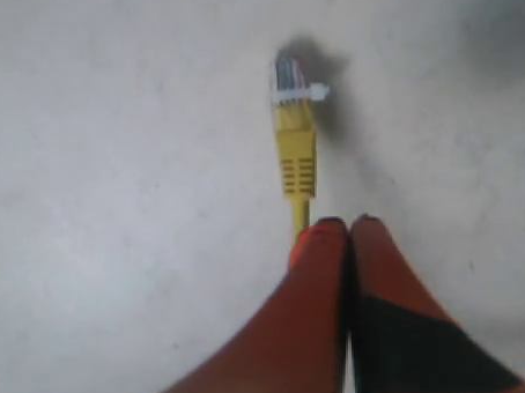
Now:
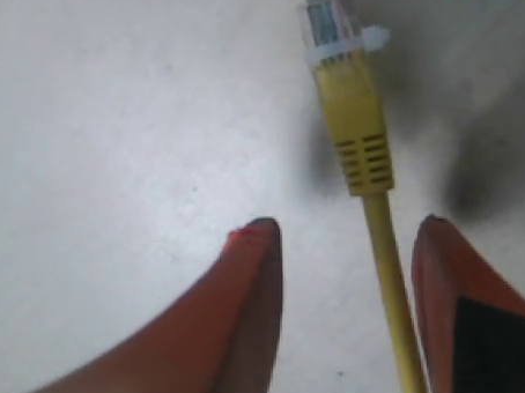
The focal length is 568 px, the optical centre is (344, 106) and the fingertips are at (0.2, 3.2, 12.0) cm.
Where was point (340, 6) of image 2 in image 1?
[298, 66]
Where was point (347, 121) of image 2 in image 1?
[290, 146]
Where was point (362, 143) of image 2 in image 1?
[298, 163]
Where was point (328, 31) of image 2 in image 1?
[288, 82]
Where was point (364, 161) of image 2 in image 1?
[298, 175]
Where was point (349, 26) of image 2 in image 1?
[303, 80]
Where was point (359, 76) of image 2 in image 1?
[303, 116]
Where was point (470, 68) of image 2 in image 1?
[378, 126]
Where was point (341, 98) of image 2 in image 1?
[289, 130]
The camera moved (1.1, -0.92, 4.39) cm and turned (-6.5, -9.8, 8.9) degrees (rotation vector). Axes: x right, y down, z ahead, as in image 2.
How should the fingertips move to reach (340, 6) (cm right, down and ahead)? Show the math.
Same point in image 1: (298, 66)
Lens distortion: small
Corrected for the turn = (298, 66) rotated by (6.5, 9.8, -8.9) degrees = (384, 1)
Parallax in x = 384 − 340 = 44 px
Pixels from centre = 384 − 344 = 40 px
Depth = (focal length × move right − pixels from centre × move ahead) / parallax = (568 × 1.1 − 40 × 4.39) / 44 = (624.8 − 175.6) / 44 = 449.2 / 44 = 10.2 cm
Right of the camera = (x − centre x) × depth / focal length = (340 − 344) × 10.2 / 568 = -0.1 cm
Down from the camera = (y − centre y) × depth / focal length = (6 − 106) × 10.2 / 568 = -1.8 cm
Offset = (right, down, depth) − fingertips = (-0.1, -1.8, 10.2) − (0.2, 3.2, 12.0) = (-0.3, -5.0, -1.8) cm
Between the fingers? no
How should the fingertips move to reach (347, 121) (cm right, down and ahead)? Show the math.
Same point in image 1: (290, 146)
Lens distortion: small
Corrected for the turn = (290, 146) rotated by (6.5, 9.8, -8.9) degrees = (389, 82)
Parallax in x = 389 − 347 = 42 px
Pixels from centre = 389 − 344 = 45 px
Depth = (focal length × move right − pixels from centre × move ahead) / parallax = (568 × 1.1 − 45 × 4.39) / 42 = (624.8 − 197.55) / 42 = 427.25 / 42 = 10.2 cm
Right of the camera = (x − centre x) × depth / focal length = (347 − 344) × 10.2 / 568 = 0.1 cm
Down from the camera = (y − centre y) × depth / focal length = (121 − 106) × 10.2 / 568 = 0.3 cm
Offset = (right, down, depth) − fingertips = (0.1, 0.3, 10.2) − (0.2, 3.2, 12.0) = (-0.1, -2.9, -1.8) cm
Between the fingers? no
